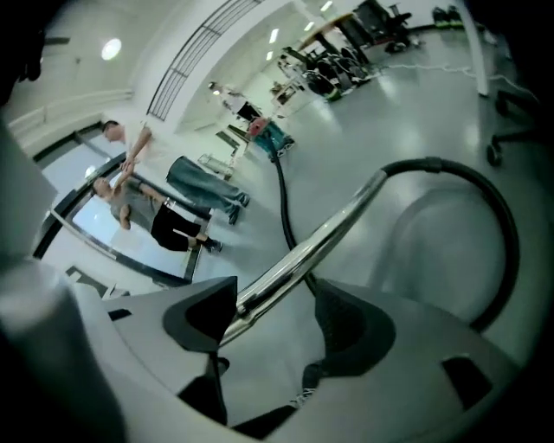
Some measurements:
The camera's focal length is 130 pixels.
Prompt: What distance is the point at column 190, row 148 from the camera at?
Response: 351.3 centimeters

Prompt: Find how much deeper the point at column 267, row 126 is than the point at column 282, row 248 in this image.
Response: 52.2 centimeters

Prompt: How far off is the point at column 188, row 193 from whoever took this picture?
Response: 116.4 centimeters

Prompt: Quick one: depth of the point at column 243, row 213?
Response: 136.7 centimeters

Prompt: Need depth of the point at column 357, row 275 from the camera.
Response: 35.7 centimeters

